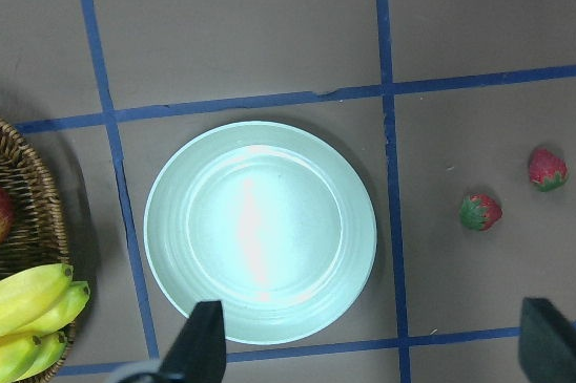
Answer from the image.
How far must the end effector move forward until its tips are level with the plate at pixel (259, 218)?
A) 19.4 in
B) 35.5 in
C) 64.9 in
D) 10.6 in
D
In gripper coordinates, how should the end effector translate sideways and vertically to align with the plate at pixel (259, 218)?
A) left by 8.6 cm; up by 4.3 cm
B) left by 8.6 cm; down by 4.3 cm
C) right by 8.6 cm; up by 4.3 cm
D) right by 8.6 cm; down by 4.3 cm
B
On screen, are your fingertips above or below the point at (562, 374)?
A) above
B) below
A
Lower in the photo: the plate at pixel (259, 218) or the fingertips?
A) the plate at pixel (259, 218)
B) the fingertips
B
